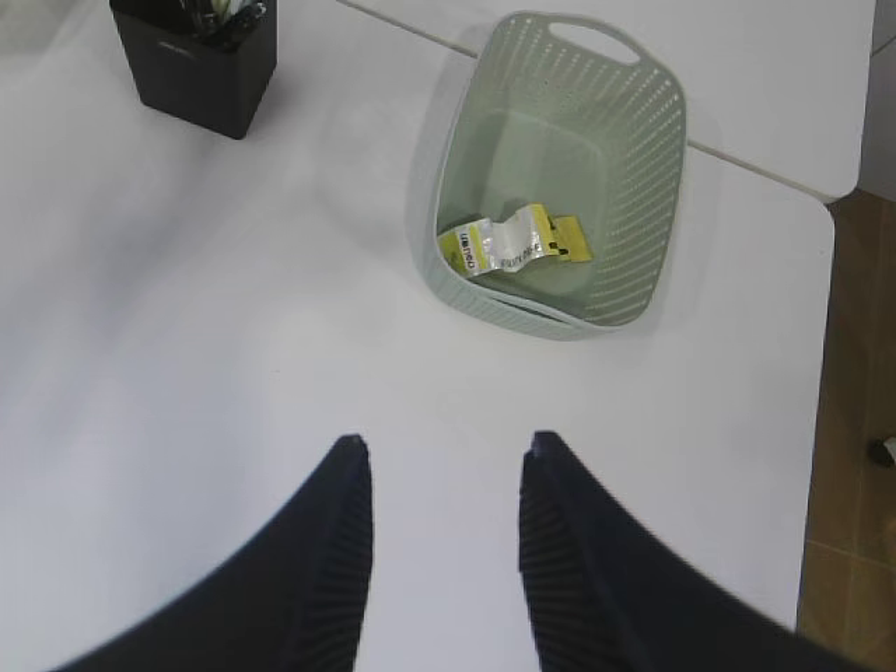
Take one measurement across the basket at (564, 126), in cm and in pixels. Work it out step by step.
Real size ≈ 17.2 cm
Opposite edges: (447, 148), (677, 206)
Size in the image = sqrt((677 - 447)^2 + (206 - 148)^2) = 237 px
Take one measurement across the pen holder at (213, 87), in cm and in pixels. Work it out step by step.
Real size ≈ 9.4 cm
Opposite edges: (132, 69), (273, 69)
Size in the image = 273 - 132 = 141 px
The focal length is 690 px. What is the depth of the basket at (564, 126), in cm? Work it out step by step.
Depth = focal length * real size / size in the image = 690 * 17.2 / 237 = 50.1 cm
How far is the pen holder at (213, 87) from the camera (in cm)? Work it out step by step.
Depth = focal length * real size / size in the image = 690 * 9.4 / 141 = 46.0 cm
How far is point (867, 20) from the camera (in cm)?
66.3
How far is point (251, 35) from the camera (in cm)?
41.8
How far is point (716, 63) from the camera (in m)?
0.608
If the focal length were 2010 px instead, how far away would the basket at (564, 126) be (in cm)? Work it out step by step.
Depth = focal length * real size / size in the image = 2010 * 17.2 / 237 = 145.9 cm
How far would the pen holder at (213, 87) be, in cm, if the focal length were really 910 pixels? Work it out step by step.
Depth = focal length * real size / size in the image = 910 * 9.4 / 141 = 60.7 cm
